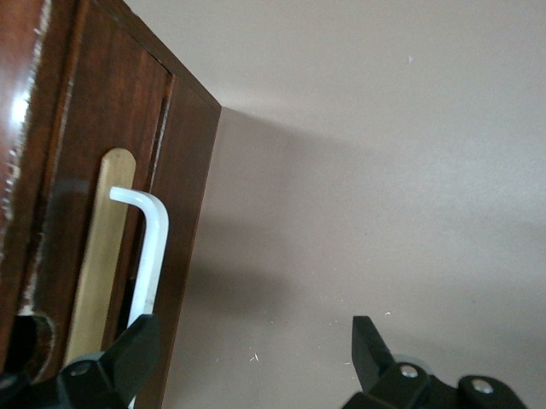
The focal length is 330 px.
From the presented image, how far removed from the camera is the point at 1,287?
0.127 metres

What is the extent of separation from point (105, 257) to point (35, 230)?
0.050 meters

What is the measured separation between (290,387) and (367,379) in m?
0.227

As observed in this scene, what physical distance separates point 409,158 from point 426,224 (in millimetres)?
63

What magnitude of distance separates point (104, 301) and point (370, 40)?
1.016ft

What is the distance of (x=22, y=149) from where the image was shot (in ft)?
0.408

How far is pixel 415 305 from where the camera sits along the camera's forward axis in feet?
1.004

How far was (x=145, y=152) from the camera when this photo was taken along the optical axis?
0.683 feet

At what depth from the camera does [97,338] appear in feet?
0.621

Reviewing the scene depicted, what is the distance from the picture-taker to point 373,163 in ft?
1.021

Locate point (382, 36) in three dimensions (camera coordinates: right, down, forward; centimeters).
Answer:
(10.1, -16.3, 31.0)

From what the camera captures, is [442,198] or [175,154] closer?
[175,154]

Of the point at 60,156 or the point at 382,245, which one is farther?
the point at 382,245

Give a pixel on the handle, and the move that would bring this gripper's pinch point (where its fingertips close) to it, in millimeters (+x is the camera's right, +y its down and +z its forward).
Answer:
[152,247], offset (-55, -42, 10)

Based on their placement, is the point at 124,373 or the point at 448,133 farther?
the point at 448,133

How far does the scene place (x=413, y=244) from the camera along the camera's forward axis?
30.7 cm

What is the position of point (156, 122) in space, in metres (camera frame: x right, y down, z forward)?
(-0.077, -0.056, 0.214)

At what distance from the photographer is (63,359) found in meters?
0.169
